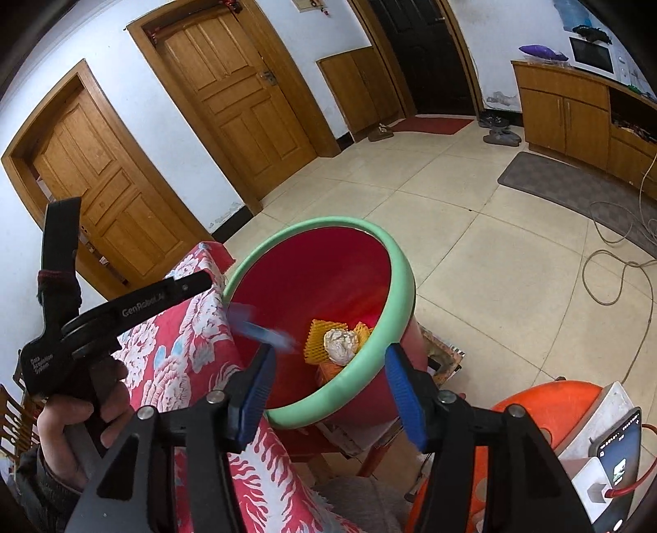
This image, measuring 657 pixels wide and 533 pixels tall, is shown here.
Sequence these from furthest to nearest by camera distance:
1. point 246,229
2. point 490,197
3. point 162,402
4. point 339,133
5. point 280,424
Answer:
point 339,133
point 246,229
point 490,197
point 162,402
point 280,424

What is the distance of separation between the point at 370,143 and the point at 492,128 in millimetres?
1062

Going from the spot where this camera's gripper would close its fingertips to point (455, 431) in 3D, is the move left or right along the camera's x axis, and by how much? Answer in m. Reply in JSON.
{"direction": "right", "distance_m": 0.036}

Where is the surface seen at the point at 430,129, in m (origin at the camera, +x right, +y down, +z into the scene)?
(0.853, -1.308, 1.704)

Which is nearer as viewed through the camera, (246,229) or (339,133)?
(246,229)

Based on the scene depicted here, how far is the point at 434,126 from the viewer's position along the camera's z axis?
67.97 inches

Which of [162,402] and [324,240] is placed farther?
[324,240]

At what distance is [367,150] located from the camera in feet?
6.053

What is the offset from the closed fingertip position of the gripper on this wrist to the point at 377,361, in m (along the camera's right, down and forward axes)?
(0.032, 0.015, 0.034)

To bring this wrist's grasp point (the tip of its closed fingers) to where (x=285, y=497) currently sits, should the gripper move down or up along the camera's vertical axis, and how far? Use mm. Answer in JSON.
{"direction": "down", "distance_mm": 93}

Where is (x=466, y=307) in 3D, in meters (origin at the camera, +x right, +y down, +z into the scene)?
(0.426, 0.070, 0.700)

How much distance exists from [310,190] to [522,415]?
1848 millimetres

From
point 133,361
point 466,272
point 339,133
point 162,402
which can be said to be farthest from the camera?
point 339,133

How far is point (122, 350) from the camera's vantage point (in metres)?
0.338

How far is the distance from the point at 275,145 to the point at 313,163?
0.394 meters

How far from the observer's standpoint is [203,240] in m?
1.729

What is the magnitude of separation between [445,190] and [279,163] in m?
1.507

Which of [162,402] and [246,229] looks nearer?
[162,402]

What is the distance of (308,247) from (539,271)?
2.607 ft

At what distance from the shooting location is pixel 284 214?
1.661 m

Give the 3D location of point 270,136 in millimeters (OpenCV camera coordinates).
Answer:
(-513, -1286, 1870)

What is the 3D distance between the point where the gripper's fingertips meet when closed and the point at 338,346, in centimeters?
28.4

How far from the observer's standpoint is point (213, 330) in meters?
0.245

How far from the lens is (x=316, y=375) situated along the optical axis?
0.417 m

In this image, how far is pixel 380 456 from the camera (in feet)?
1.334

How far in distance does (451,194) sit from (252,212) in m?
1.439

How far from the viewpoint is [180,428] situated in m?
0.062
